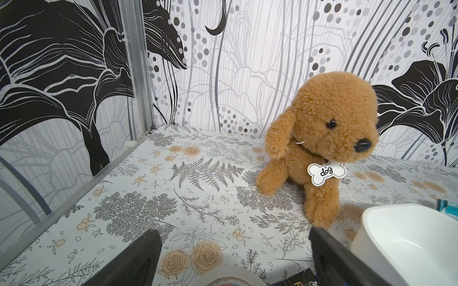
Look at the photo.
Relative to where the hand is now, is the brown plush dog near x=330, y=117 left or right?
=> Right.
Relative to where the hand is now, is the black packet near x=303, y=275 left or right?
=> Right.
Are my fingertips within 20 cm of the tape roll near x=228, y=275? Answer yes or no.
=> Yes.
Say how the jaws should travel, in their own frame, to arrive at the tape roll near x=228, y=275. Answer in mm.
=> Left 5 mm / down 137 mm / forward 46 mm.
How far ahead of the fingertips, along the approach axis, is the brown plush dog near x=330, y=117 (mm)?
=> About 147 mm.
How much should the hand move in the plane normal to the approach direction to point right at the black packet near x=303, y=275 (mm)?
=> Right 83 mm / down 127 mm.
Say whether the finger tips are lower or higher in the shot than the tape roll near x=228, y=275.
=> Higher.
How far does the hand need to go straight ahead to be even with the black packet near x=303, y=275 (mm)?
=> About 41 mm.
